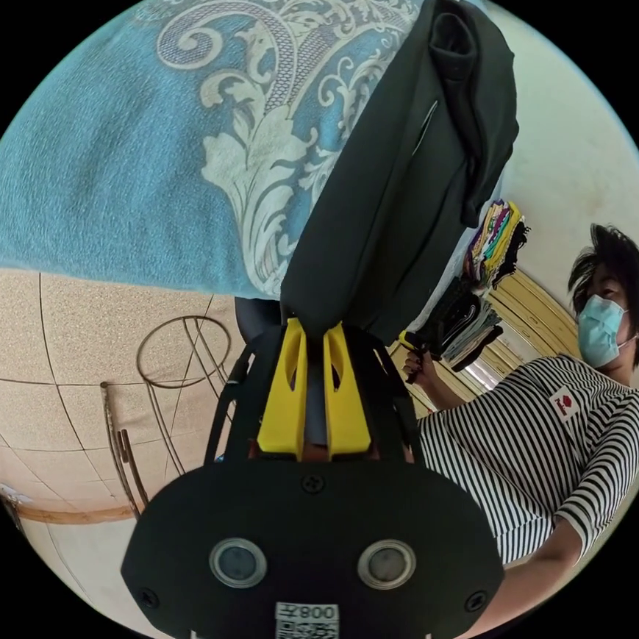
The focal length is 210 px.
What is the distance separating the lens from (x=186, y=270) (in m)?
0.131

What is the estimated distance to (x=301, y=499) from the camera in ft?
0.135

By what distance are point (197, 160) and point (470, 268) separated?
1.462 metres

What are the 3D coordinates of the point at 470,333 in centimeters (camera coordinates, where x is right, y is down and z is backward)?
(96.3, 7.8, -111.6)

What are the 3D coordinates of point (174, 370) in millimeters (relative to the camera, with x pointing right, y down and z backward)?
(-847, 293, -1005)

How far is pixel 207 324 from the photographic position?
961mm

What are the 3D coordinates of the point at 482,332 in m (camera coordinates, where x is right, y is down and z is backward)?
(1.041, 0.067, -1.077)

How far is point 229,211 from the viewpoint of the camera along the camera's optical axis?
125 millimetres

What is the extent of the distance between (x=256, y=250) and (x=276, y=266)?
0.088 ft

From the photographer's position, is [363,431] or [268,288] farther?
[268,288]

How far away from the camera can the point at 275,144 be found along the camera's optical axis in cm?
11.5

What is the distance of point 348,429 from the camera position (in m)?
0.065

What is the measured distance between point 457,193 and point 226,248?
50.7 cm

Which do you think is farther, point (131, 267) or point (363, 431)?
point (131, 267)

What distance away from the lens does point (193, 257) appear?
127 millimetres

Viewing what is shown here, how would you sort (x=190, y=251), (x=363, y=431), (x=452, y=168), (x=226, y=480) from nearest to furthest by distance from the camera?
(x=226, y=480) → (x=363, y=431) → (x=190, y=251) → (x=452, y=168)

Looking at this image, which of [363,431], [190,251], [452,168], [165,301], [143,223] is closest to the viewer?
[363,431]

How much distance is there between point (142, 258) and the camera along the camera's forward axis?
0.331 feet

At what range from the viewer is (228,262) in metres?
0.149

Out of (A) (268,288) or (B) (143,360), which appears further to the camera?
(B) (143,360)

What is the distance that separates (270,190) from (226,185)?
0.035 meters

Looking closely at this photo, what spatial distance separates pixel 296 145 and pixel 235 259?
102mm

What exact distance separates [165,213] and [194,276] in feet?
0.179
